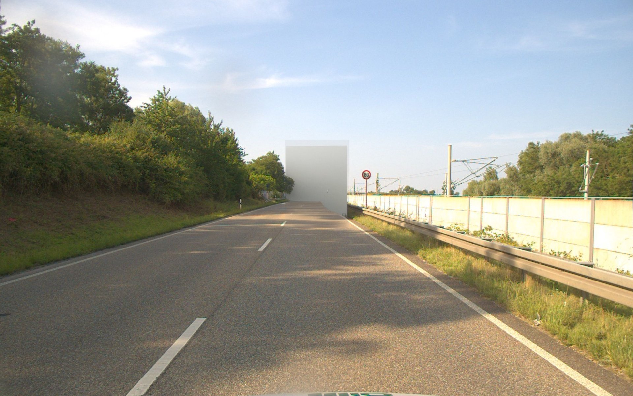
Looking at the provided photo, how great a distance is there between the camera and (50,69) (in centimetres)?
4310

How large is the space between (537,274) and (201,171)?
44.6m

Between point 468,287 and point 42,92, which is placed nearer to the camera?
point 468,287

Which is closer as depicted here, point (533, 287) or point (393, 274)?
point (533, 287)

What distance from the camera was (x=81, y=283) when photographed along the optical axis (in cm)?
898

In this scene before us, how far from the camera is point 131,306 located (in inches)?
288

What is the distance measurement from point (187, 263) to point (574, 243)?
19.7 m

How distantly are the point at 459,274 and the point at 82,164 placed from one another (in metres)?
21.3

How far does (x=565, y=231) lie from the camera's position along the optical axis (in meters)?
25.7

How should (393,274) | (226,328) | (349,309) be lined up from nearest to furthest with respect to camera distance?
(226,328), (349,309), (393,274)

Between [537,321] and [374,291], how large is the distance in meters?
2.84

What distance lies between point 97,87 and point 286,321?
49.6 meters

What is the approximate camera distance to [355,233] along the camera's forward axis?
22.2 metres

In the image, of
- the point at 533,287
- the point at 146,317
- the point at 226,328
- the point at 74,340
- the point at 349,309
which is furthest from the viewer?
the point at 533,287

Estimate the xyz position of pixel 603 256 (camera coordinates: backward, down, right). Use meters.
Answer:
(-22.36, 2.47, 11.86)

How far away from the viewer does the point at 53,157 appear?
22.6 m

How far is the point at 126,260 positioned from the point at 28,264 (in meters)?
2.09

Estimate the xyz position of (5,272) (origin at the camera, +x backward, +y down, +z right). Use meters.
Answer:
(-9.63, 1.34, -5.72)

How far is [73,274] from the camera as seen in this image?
392 inches

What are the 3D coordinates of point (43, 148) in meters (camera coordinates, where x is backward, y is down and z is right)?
(-21.90, -1.80, -11.43)

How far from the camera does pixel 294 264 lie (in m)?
12.0

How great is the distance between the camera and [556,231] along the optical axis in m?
26.7

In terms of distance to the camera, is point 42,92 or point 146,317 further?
point 42,92
